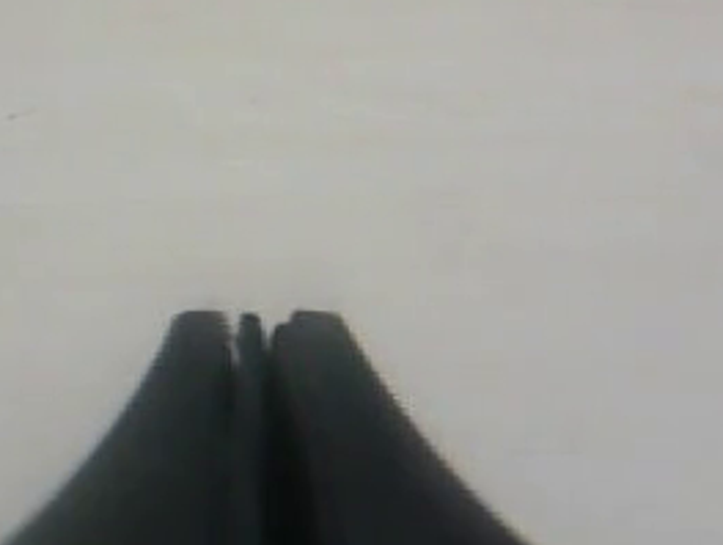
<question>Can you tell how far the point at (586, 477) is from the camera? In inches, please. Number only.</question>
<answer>13.7</answer>
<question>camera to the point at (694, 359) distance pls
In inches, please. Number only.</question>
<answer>15.0</answer>
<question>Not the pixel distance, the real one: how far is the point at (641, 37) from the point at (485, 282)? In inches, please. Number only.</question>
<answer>6.2</answer>
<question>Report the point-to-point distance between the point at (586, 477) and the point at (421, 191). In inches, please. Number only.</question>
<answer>4.9</answer>
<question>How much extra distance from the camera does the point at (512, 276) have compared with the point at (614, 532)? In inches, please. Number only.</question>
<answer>2.9</answer>
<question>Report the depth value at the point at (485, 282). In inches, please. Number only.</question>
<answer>16.0</answer>
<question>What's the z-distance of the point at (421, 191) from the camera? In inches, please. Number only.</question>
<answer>17.3</answer>
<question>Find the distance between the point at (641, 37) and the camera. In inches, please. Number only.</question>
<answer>20.2</answer>
